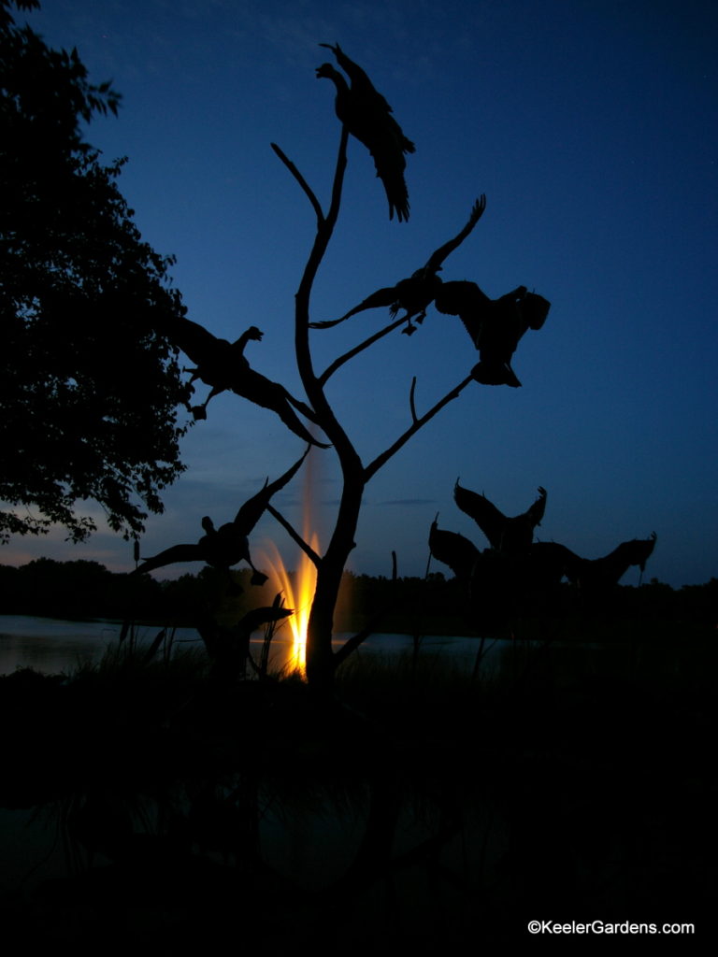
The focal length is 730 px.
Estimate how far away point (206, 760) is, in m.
4.29
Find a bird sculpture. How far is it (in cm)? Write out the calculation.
Position in the image: (370, 125)
Edge pixels: (330, 43), (407, 217)
Size in the image = √((407 - 330)² + (217 - 43)²) = 190 px
Physical size ≈ 96.2 cm
Depth = focal length × physical size / size in the image = 730 × 96.2 / 190 = 369.6 cm
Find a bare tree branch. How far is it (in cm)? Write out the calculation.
Position in the image: (413, 430)
Edge pixels: (364, 476), (471, 376)
Size in the image = √((471 - 364)² + (476 - 376)²) = 146 px
Physical size ≈ 79.2 cm
Depth = focal length × physical size / size in the image = 730 × 79.2 / 146 = 396.0 cm
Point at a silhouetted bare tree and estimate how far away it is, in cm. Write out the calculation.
Position in the image: (400, 303)
Edge pixels: (309, 680), (386, 102)
Size in the image = √((386 - 309)² + (680 - 102)²) = 583 px
Physical size ≈ 301.6 cm
Depth = focal length × physical size / size in the image = 730 × 301.6 / 583 = 377.6 cm
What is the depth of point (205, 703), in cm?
375.7
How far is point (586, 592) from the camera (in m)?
4.05
